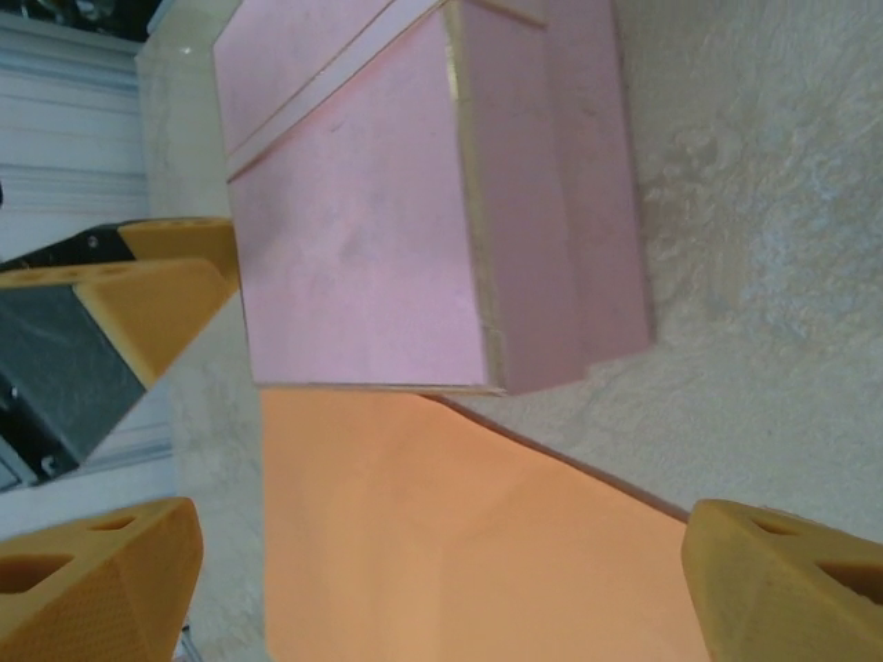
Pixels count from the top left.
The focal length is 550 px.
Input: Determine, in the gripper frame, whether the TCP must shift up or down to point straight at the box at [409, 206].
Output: up
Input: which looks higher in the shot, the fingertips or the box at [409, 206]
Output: the box at [409, 206]
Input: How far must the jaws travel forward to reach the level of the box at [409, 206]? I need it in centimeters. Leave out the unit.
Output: 7.0
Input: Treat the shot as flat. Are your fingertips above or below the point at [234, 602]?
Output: above
